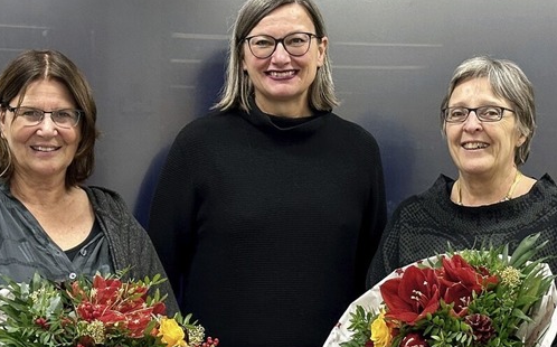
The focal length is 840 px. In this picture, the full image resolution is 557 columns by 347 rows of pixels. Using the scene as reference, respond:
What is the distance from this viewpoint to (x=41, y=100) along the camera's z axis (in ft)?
6.39

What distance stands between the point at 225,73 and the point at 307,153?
21.2 inches

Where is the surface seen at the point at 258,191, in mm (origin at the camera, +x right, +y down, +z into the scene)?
(-54, 51, 2313)

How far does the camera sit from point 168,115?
108 inches

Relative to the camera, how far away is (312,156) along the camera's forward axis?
240cm

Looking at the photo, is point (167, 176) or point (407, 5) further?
point (407, 5)

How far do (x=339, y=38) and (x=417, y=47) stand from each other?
27 centimetres

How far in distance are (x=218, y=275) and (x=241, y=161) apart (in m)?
0.32

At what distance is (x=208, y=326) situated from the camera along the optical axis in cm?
233

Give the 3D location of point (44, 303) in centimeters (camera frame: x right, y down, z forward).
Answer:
(-46, 25, 162)

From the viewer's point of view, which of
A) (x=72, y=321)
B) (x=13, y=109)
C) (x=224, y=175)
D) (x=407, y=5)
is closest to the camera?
(x=72, y=321)

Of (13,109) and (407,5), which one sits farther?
(407,5)

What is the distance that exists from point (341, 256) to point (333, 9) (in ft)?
2.94

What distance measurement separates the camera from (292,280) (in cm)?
229

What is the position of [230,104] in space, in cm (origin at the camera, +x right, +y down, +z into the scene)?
(-14, -20, 243)

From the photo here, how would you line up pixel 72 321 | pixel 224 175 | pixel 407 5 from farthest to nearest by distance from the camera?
1. pixel 407 5
2. pixel 224 175
3. pixel 72 321

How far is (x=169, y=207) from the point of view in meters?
2.36

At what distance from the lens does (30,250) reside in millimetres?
1900

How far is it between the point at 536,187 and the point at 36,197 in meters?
1.24

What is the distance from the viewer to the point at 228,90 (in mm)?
2448

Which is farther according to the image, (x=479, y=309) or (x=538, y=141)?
(x=538, y=141)

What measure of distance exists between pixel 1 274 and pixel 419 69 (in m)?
1.59

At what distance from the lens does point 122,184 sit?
2755mm
